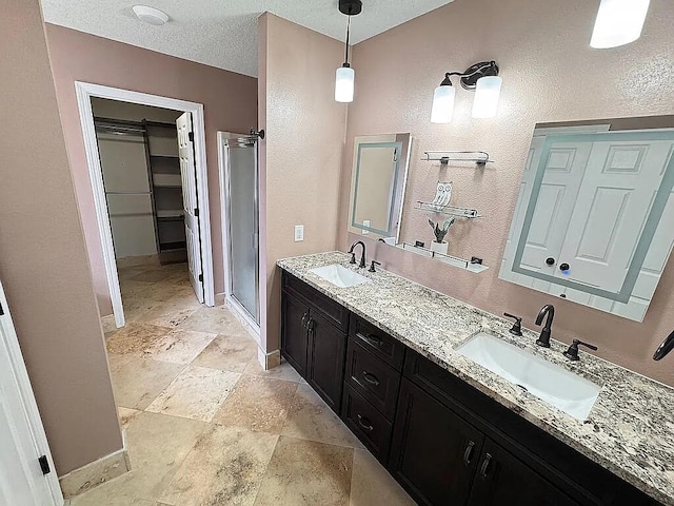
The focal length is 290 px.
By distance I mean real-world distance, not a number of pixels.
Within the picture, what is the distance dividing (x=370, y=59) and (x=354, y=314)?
180 centimetres

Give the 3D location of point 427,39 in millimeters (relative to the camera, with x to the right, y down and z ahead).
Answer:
(540, -1279, 1725)

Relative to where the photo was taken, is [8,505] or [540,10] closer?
[8,505]

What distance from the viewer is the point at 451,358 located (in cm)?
117

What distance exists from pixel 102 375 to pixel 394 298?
5.05 ft

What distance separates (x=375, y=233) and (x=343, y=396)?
45.0 inches

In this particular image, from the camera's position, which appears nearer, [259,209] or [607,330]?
[607,330]

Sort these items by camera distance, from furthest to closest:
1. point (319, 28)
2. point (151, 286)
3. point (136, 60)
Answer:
point (151, 286), point (136, 60), point (319, 28)

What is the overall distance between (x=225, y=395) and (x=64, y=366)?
3.44 ft

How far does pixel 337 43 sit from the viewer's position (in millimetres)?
2078

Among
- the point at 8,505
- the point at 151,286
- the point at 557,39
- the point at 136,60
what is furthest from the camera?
the point at 151,286

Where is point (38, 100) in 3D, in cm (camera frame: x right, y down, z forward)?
(-110, -56, 106)

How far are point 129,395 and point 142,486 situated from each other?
29.9 inches

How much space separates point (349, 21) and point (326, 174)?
0.97 metres

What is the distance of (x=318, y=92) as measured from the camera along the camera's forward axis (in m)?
2.08

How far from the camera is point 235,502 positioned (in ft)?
4.70

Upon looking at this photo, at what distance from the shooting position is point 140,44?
238 cm

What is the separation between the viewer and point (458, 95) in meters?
1.61

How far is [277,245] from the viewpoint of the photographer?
217 cm

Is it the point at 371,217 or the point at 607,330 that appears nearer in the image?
the point at 607,330

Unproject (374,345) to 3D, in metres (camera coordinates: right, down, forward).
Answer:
(0.20, 0.49, 1.52)

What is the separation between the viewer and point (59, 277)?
121 centimetres

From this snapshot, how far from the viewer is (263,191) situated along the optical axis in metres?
2.05
